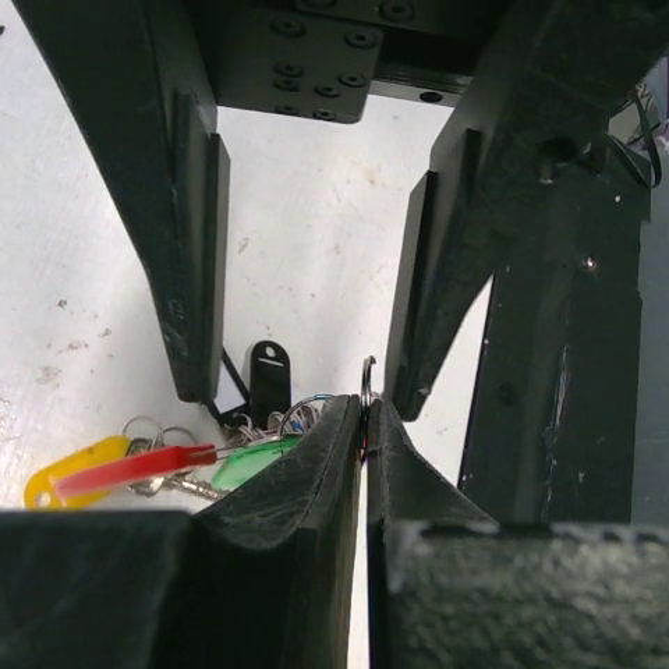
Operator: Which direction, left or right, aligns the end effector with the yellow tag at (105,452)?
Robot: left
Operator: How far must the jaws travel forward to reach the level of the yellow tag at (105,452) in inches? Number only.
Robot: 1.8
